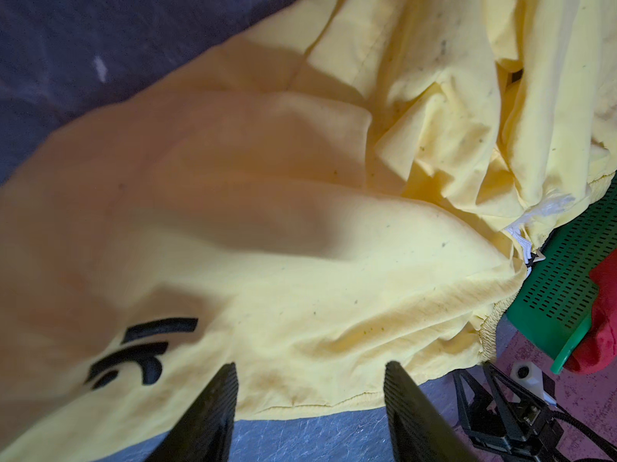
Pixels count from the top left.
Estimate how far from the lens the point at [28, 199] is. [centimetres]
around 7.3 centimetres
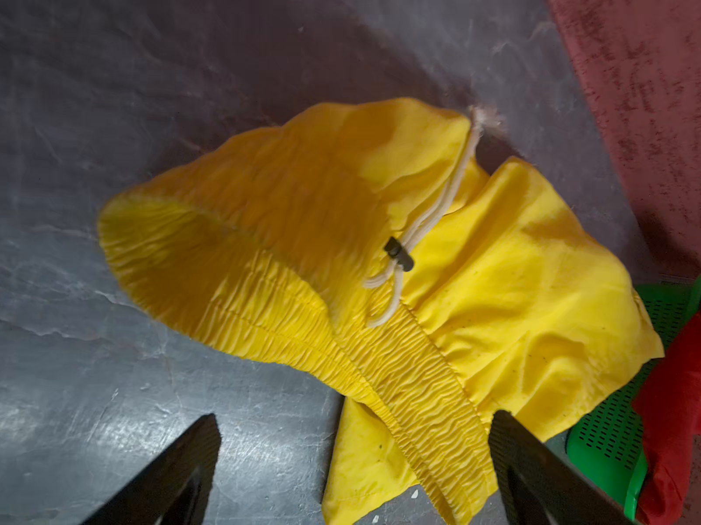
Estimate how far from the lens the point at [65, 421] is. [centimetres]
around 14.1 centimetres
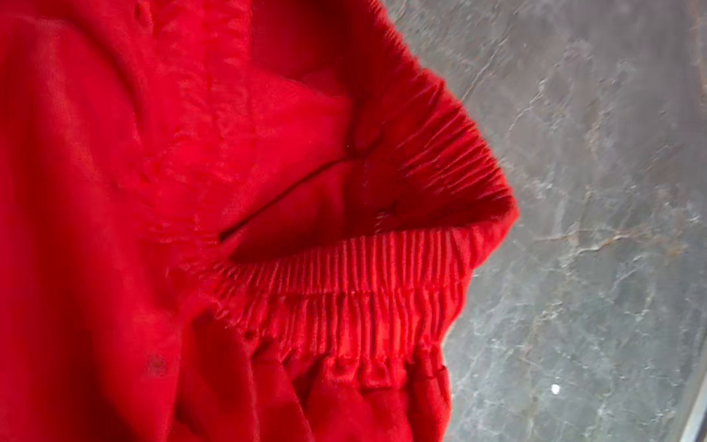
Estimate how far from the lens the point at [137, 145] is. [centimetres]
around 13.3 centimetres
